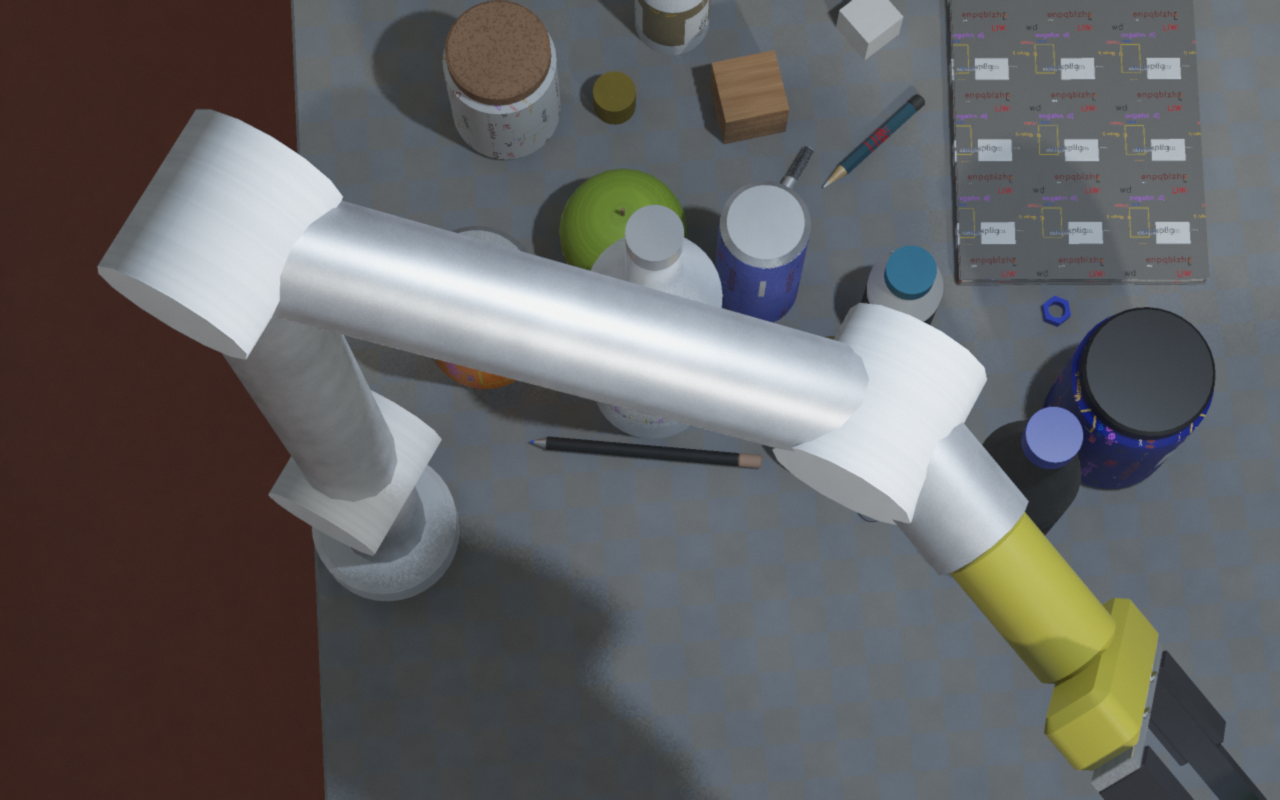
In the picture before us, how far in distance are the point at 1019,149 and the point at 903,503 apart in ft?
1.915

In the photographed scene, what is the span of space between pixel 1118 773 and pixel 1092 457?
17.84 inches

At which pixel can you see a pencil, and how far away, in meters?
(877,138), 1.591 meters

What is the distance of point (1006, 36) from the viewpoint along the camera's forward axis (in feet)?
5.259

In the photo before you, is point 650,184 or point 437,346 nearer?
point 437,346

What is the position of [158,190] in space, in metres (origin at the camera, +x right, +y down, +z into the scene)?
(-0.182, -0.079, 0.946)

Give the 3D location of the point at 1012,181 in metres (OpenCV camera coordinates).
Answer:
(0.236, -0.138, 1.579)

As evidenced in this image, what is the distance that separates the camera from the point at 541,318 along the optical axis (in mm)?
992

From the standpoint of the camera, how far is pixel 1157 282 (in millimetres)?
1576

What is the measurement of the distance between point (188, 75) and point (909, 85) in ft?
3.610

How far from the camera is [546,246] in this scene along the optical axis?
1583 mm

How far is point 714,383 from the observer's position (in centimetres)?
102.4

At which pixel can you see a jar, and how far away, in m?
(502, 79), 1.495 m

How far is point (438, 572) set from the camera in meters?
1.512

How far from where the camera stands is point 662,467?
1.549 meters

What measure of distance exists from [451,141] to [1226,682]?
0.590 metres

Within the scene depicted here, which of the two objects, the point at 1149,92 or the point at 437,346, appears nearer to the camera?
the point at 437,346

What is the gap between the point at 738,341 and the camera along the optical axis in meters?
1.029

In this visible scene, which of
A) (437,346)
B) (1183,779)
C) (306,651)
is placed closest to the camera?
(437,346)
